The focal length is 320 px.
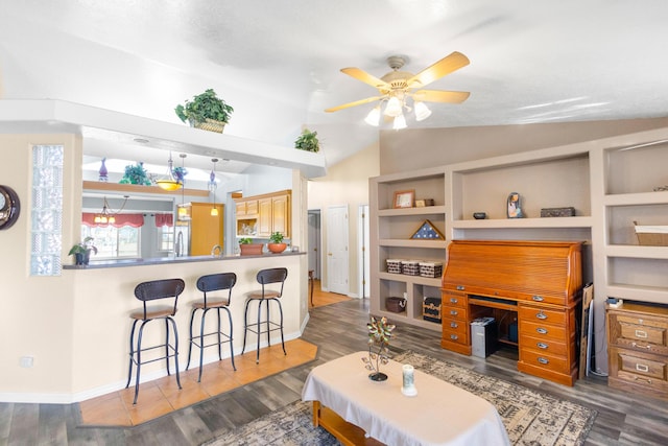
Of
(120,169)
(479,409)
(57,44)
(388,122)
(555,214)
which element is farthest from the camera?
(120,169)

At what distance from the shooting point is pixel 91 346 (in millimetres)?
2840

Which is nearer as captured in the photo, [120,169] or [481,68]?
[481,68]

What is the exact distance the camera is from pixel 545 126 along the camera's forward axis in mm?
3836

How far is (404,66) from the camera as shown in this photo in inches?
106

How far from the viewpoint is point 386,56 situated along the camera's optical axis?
2.55 metres

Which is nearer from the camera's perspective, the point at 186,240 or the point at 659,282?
the point at 659,282

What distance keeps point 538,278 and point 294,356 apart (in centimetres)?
276

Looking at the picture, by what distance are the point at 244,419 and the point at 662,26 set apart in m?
3.64

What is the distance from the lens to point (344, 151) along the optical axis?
6.53 metres

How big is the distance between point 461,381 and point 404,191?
299cm

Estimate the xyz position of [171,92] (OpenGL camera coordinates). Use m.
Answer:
(-1.95, 1.57, -3.82)

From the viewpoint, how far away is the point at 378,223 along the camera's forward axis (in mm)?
5406

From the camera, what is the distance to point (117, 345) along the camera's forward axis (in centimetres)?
296

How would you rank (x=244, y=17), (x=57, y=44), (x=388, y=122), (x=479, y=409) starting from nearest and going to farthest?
(x=479, y=409)
(x=244, y=17)
(x=57, y=44)
(x=388, y=122)

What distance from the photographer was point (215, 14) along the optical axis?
2.20 metres

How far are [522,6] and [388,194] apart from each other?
3.87 metres

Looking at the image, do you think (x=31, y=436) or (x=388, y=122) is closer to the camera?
(x=31, y=436)

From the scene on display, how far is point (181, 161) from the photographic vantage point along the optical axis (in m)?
6.61

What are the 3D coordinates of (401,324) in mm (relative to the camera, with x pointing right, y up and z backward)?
(1036, -1558, -4898)

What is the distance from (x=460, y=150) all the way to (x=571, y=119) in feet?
4.45

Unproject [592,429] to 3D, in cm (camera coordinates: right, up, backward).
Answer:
(188, -150, -231)

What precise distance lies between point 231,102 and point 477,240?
144 inches
